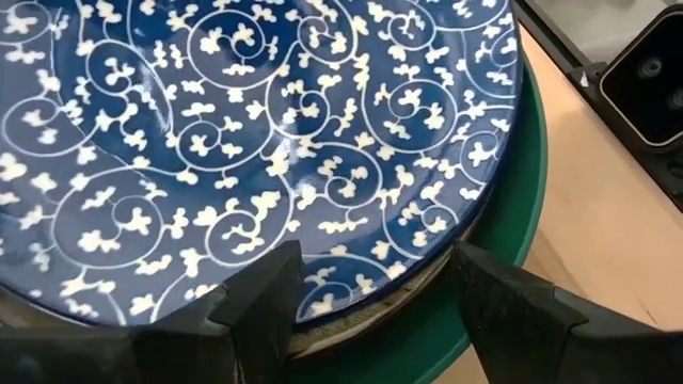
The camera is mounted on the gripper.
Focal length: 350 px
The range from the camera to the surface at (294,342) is 0.099 m.
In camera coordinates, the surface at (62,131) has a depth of 0.118 m.
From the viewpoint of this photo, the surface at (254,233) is 0.115 m away.
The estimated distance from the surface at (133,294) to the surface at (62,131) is 0.065 m.
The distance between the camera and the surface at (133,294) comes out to 0.101 m.
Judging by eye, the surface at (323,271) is 0.105 m from the camera.
